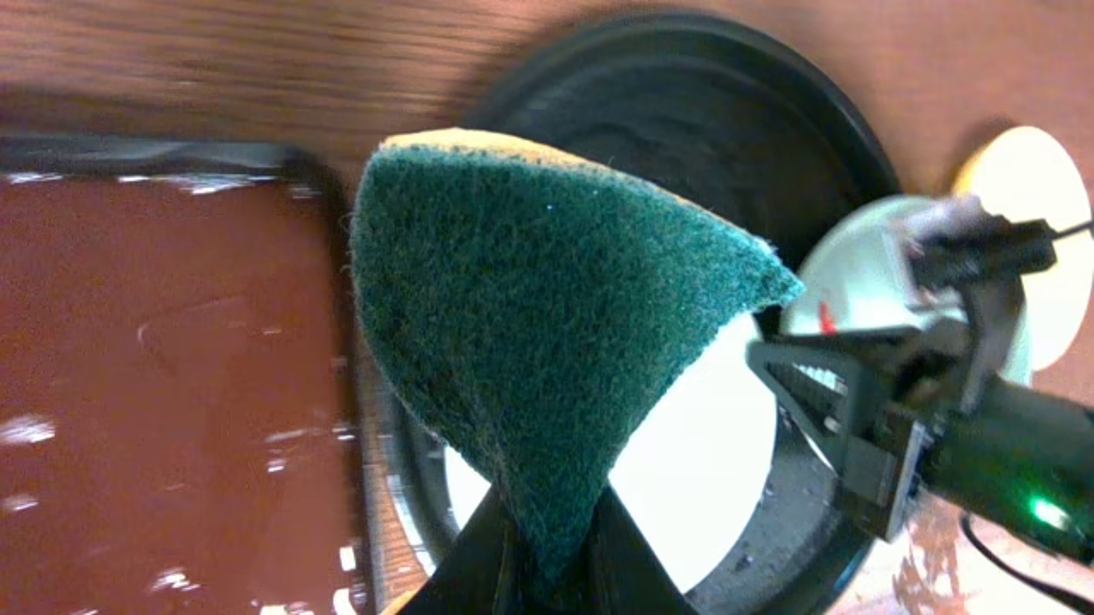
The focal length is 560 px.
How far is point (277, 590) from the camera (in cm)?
22.2
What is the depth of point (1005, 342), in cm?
21.1
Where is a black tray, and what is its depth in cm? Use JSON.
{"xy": [670, 94], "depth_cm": 29.6}
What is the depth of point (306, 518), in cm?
22.6
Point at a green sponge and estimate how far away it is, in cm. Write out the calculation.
Position in the image: (552, 282)
Opposite edges: (366, 174), (649, 410)
Apparent size = sqrt((649 - 366)**2 + (410 - 174)**2) = 368 px
Real size ~ 5.5 cm
Depth = focal length * real size / apparent size = 560 * 5.5 / 368 = 8.4 cm
